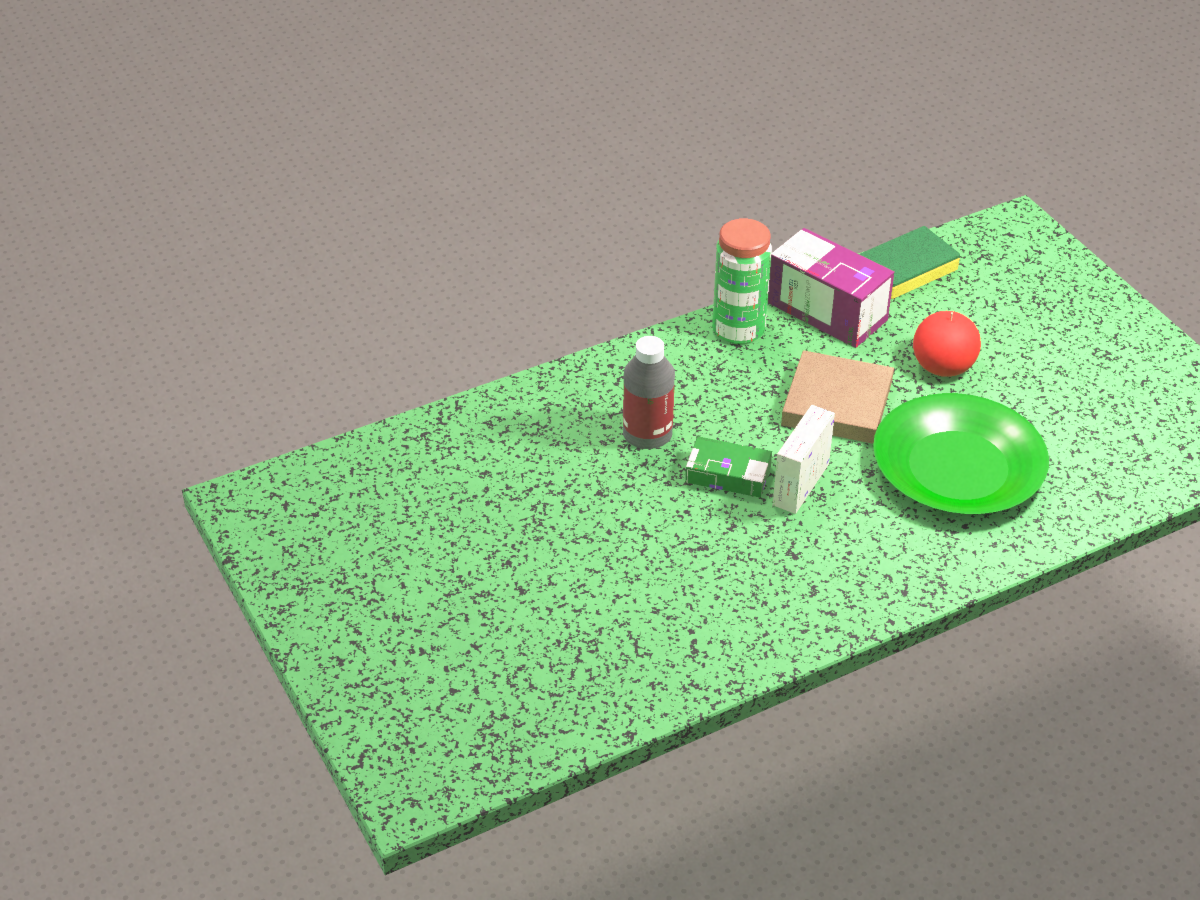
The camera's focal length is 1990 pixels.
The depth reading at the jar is 2.22 m.
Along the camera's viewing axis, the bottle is 2.11 m out.
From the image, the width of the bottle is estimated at 0.05 m.
